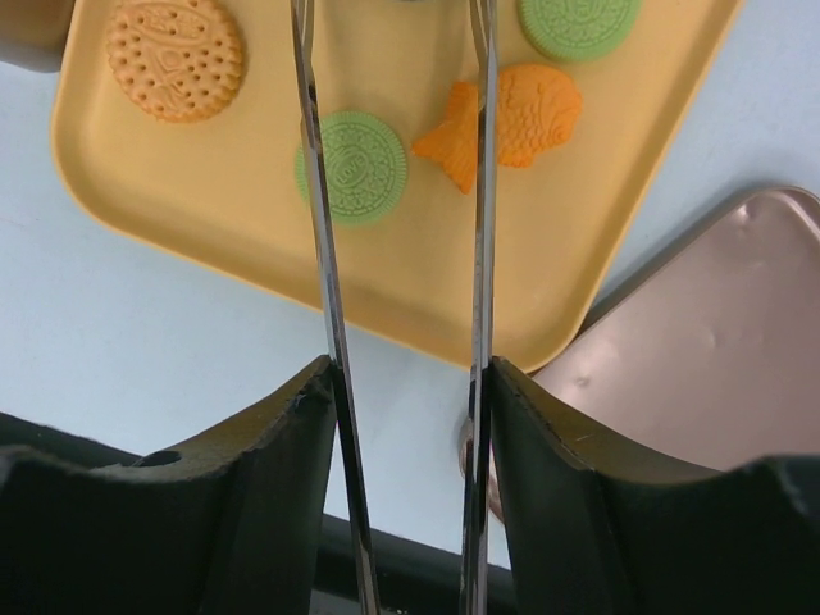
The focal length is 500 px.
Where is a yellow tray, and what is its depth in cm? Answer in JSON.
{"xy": [206, 191], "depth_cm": 20.4}
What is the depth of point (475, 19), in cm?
18.8
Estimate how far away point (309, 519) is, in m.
0.11
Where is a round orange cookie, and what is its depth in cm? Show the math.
Position in the image: (174, 50)
Edges: (109, 60), (241, 60)
Span in pixels = 241 - 109 = 132 px
Actual span ~ 4.9 cm
Distance = focal length * actual span / span in pixels = 500 * 4.9 / 132 = 18.6 cm
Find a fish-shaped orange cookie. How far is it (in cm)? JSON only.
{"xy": [540, 99], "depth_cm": 17.8}
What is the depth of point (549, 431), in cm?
9.0
